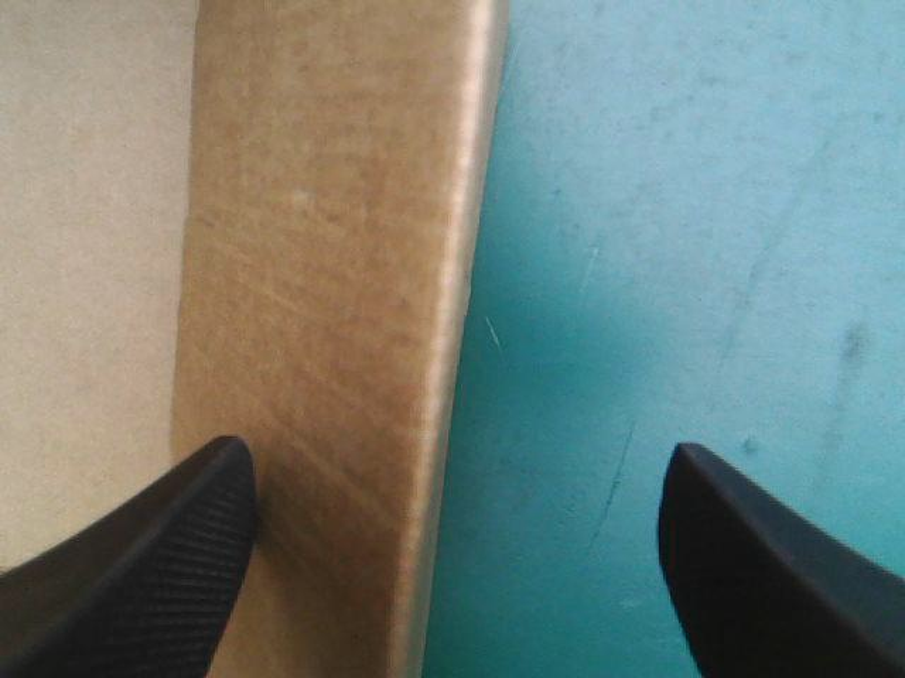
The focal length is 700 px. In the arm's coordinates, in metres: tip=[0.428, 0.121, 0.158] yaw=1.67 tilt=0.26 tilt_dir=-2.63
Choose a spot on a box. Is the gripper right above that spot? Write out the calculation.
Box: at (325, 254)
Where the gripper would land: (458, 489)
Gap right in the picture ≈ -0.021 m
Gap up in the picture ≈ 0.040 m
Picture right, in the arm's axes = (cos(yaw), sin(yaw)) = (cos(1.67), sin(1.67)) = (-0.099, 0.995)
Picture up, in the arm's axes = (-sin(yaw), cos(yaw)) = (-0.995, -0.099)
Move = gap right · picture right + gap up · picture up = -0.021 · (-0.099, 0.995) + 0.040 · (-0.995, -0.099) = (-0.038, -0.025) m
Target = tip + move = (0.428, 0.121) + (-0.038, -0.025) = (0.390, 0.096) m
Length of the move = √((-0.038)² + (-0.025)²) = 0.045 m
Lined up (within 0.02 m)? 0.045 ≥ 0.02, so no
